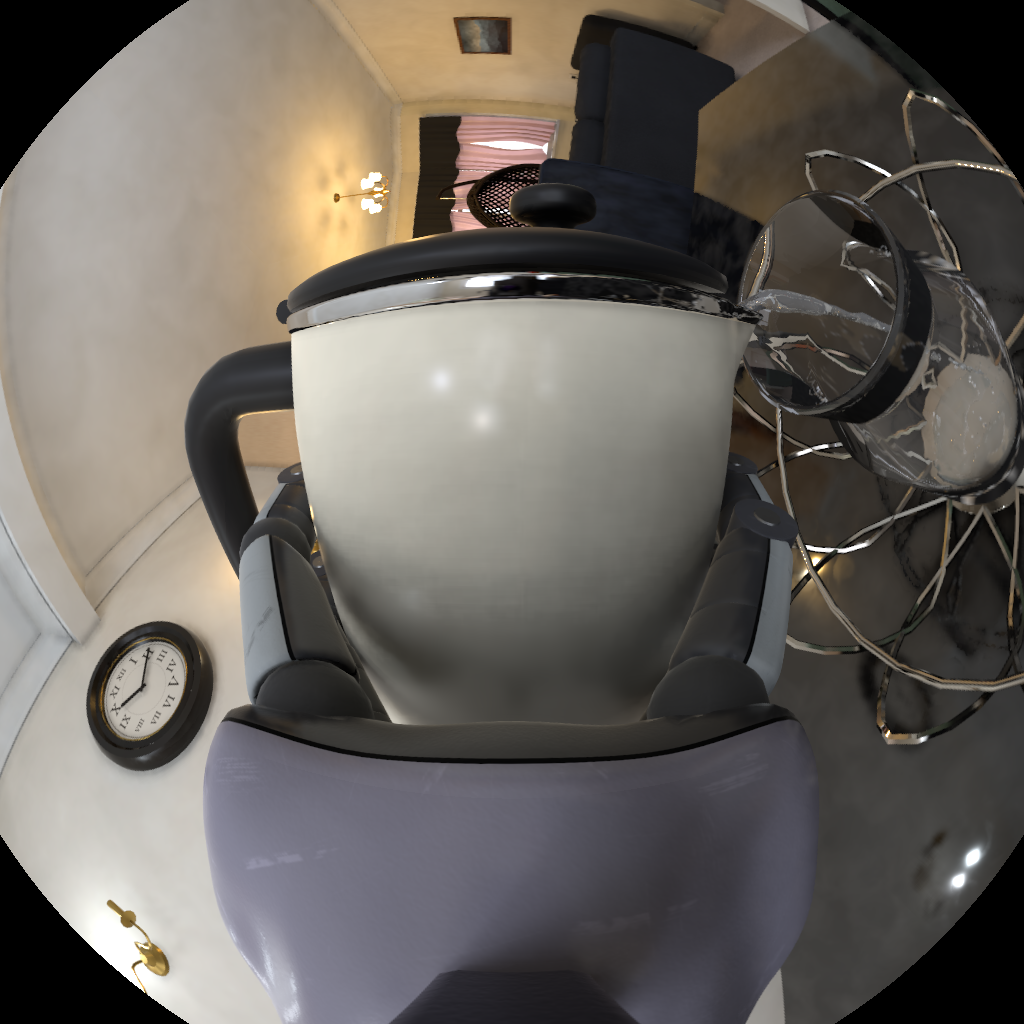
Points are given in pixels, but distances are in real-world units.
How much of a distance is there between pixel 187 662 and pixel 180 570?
530 mm

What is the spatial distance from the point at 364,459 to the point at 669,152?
2212 millimetres

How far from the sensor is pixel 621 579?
63 mm

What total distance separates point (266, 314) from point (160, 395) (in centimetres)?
104.0

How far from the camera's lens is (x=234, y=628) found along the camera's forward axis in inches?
34.27

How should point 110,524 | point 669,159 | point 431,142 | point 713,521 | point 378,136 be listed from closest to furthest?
point 713,521 < point 110,524 < point 669,159 < point 378,136 < point 431,142

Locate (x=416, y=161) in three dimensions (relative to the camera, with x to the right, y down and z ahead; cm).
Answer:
(-115.8, -424.8, 285.4)

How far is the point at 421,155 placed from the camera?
2676 mm

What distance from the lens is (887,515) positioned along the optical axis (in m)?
0.194

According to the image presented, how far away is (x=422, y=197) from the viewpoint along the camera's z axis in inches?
120.52

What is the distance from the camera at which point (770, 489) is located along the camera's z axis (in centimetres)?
36.7

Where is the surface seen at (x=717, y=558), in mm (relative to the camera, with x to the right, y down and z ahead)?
(43, 10, 68)

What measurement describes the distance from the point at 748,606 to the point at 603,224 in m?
0.866

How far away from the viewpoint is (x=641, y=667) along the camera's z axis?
0.081 m

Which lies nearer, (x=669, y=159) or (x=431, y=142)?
(x=669, y=159)

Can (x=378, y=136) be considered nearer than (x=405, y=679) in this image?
No

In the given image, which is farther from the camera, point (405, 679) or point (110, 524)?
point (110, 524)

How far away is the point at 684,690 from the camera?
4.1 centimetres

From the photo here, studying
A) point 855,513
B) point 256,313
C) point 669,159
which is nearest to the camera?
point 855,513

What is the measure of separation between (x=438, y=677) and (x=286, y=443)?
203.4cm

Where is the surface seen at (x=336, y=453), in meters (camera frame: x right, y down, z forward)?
(-0.031, -0.010, 0.058)

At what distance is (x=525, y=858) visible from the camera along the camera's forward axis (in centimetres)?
2.0

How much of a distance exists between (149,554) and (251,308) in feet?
5.162
